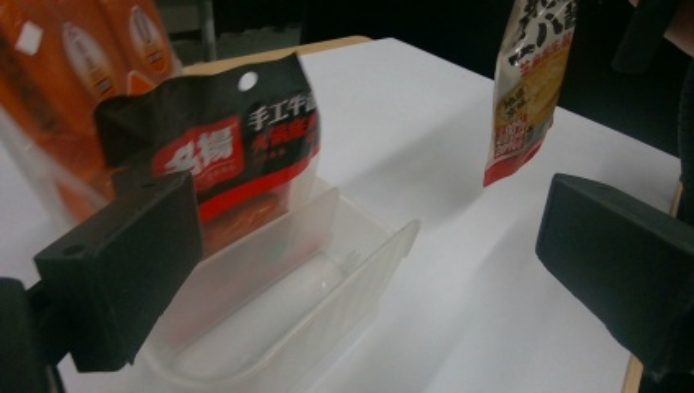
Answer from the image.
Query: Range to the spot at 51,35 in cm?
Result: approx. 13.9 cm
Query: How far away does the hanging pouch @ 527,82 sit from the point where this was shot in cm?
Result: approx. 23.2 cm
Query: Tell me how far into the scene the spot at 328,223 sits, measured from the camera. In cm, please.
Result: approx. 24.3 cm
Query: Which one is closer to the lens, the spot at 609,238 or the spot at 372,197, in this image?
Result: the spot at 609,238
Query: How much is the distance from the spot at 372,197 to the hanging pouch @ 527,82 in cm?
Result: approx. 15.2 cm
